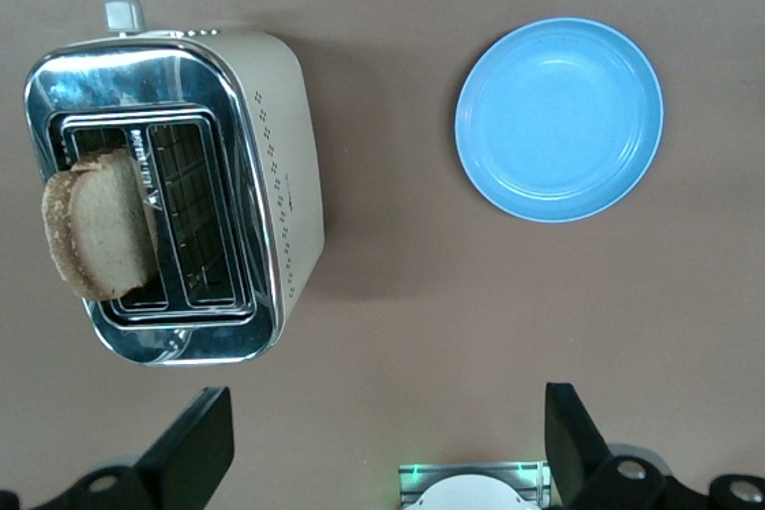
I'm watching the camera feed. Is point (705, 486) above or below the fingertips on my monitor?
Below
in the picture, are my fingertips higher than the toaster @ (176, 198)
No
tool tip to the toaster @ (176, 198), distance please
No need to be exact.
Approximately 0.29 metres
